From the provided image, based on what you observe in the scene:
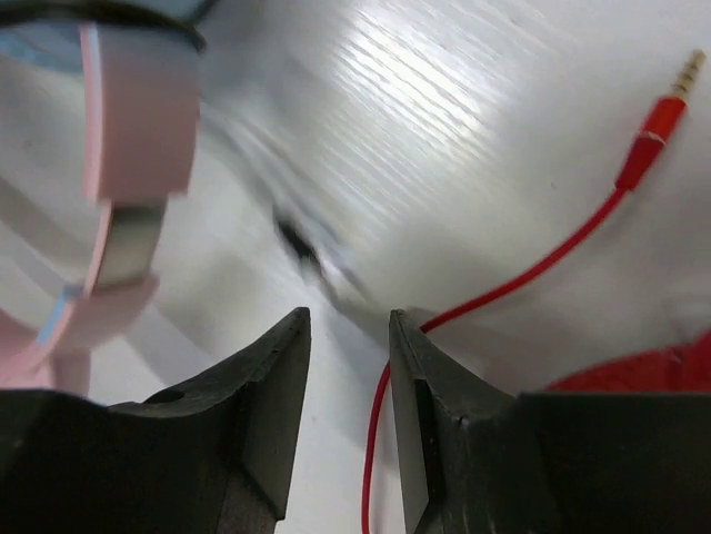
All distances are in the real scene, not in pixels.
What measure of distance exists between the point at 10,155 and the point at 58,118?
3.7 cm

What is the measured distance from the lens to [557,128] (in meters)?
0.122

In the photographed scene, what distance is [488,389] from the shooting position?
8.1 centimetres

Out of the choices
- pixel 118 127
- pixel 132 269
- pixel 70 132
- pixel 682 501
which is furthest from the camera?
pixel 70 132

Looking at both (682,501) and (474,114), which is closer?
(682,501)

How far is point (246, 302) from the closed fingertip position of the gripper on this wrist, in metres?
0.048

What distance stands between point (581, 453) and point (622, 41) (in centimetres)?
11.9

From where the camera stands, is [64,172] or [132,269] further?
[64,172]

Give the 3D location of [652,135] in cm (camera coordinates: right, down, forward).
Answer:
(7.2, -3.2, 10.8)

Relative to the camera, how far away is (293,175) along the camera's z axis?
0.497 ft

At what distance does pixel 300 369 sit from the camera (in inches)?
5.17

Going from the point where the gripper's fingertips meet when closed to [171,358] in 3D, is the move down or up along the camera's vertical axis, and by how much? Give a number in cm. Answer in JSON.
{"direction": "down", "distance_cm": 2.3}

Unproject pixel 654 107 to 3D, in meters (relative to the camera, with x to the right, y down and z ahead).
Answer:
(0.074, -0.040, 0.110)

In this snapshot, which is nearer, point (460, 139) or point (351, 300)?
point (460, 139)

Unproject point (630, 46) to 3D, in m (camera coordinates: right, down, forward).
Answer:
(0.068, -0.056, 0.111)

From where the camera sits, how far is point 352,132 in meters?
0.141

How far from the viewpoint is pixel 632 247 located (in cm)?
12.3

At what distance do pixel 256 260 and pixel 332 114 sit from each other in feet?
0.202

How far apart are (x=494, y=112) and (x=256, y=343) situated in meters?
0.092

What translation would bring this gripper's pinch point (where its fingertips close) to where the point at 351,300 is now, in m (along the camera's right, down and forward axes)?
(0.001, -0.006, 0.008)

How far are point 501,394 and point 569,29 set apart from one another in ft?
0.320

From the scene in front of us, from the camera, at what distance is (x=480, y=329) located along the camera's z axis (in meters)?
0.144

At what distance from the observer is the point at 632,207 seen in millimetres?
121

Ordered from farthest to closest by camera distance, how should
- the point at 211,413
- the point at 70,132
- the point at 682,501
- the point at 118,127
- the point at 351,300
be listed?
the point at 70,132
the point at 351,300
the point at 118,127
the point at 211,413
the point at 682,501

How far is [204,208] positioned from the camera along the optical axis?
0.549 ft

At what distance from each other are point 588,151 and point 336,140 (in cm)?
7.6

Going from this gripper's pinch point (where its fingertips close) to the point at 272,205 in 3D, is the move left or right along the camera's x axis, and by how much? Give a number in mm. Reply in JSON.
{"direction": "left", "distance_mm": 27}
